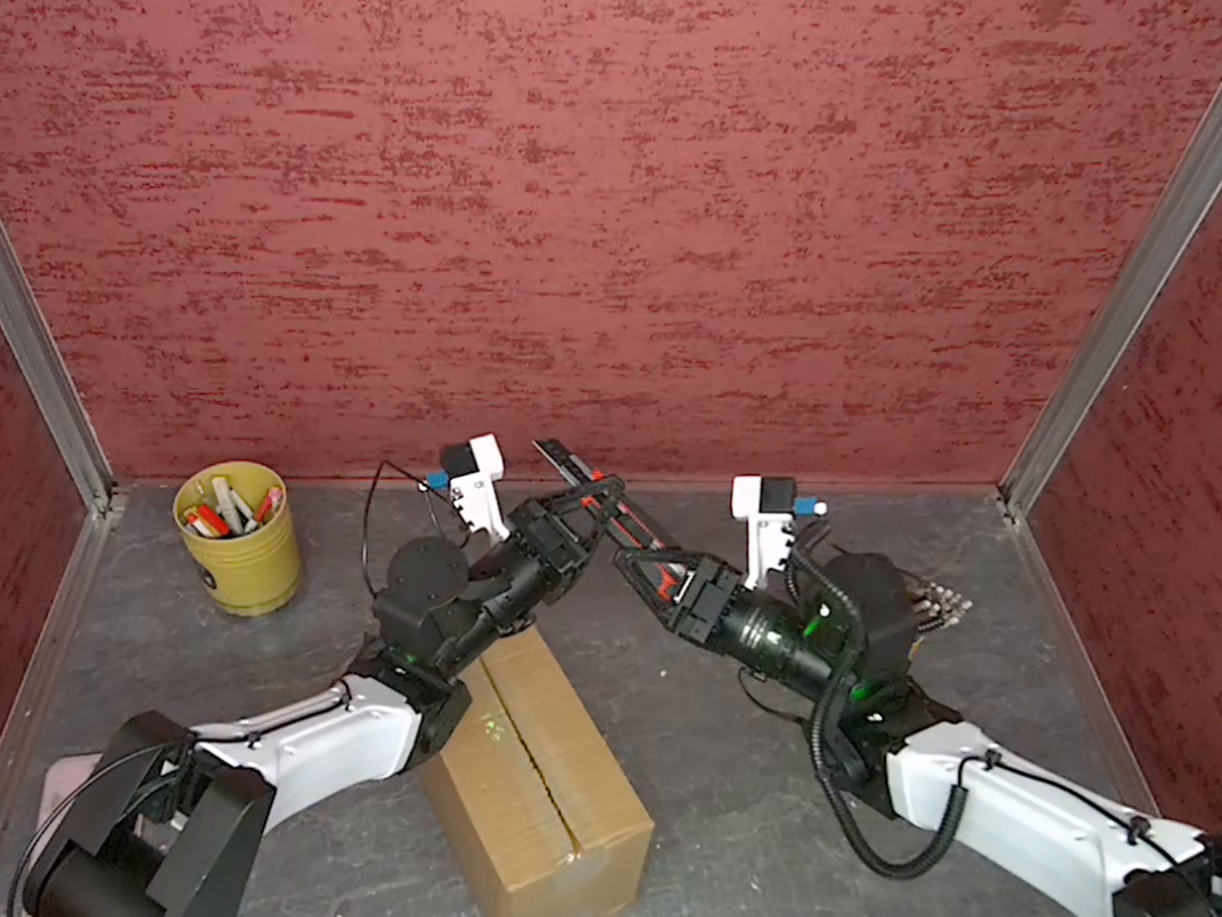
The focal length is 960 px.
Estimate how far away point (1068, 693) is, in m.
1.054
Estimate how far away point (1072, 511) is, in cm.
117.3
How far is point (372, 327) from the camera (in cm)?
107.6
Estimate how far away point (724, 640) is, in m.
0.733
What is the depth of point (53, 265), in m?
1.027
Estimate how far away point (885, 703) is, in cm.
67.7
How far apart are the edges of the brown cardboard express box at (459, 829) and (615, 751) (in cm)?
14.5
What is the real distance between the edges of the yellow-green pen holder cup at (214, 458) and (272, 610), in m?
0.174
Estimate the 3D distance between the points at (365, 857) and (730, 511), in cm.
47.9
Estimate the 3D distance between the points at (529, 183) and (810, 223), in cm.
28.9
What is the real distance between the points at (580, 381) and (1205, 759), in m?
0.752
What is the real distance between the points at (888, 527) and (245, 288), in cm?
81.0
